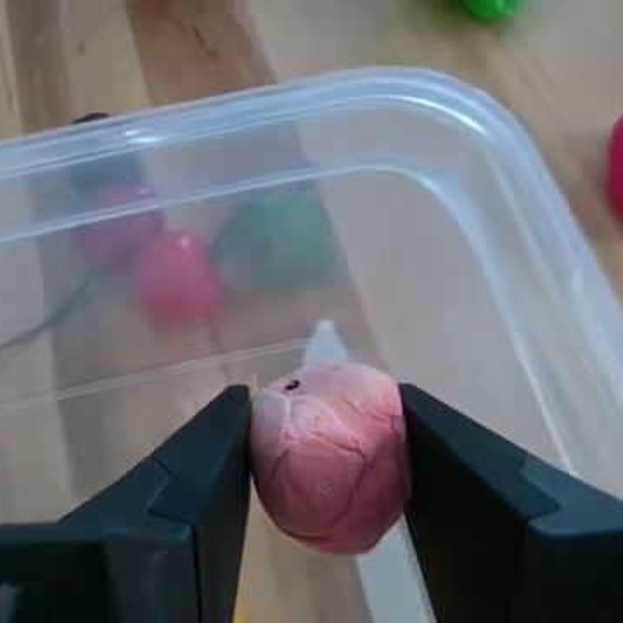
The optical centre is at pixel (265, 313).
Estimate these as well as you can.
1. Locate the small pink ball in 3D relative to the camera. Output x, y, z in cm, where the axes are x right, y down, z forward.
(0.8, 1.9, 8.4)
